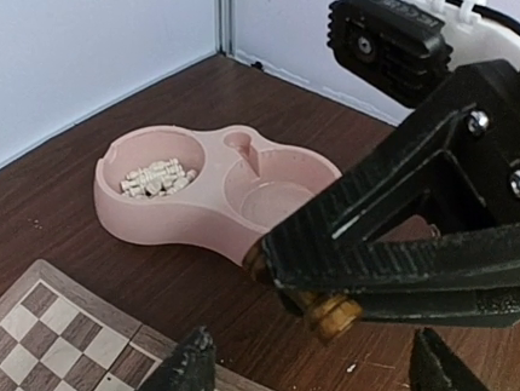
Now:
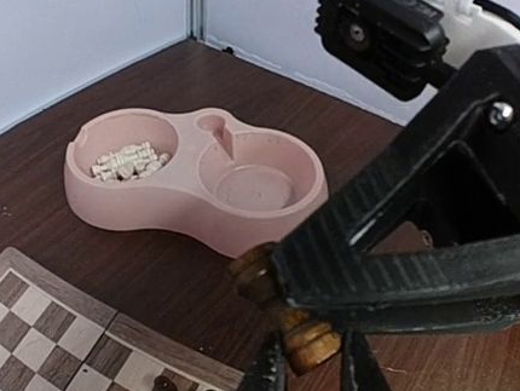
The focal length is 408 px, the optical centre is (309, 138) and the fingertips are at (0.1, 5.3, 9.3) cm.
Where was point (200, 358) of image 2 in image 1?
[220, 370]
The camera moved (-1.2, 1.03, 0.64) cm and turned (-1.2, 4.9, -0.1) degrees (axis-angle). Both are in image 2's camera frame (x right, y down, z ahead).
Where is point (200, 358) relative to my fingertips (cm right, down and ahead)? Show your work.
In image 1: (220, 370)
Lens distortion: too large to triangulate
Depth by eye ≈ 27.3 cm
Right of the camera ≈ -8.4 cm
Down from the camera ≈ 16.8 cm
Offset = (right, down, depth) − fingertips = (-8.4, 16.8, 27.3) − (0.1, 5.3, 9.3) = (-8.5, 11.5, 18.0) cm
Between the fingers? no
